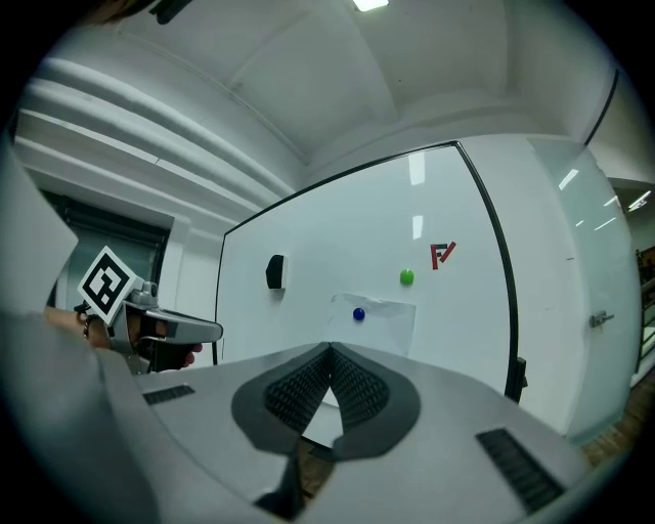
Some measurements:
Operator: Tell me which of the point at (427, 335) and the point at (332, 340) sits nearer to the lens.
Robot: the point at (427, 335)
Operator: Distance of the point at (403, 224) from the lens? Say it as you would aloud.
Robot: thirty-five centimetres
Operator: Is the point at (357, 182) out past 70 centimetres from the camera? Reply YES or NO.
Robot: NO
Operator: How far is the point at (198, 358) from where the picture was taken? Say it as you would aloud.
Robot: sixty-nine centimetres
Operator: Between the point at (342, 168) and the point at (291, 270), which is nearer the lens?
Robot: the point at (291, 270)
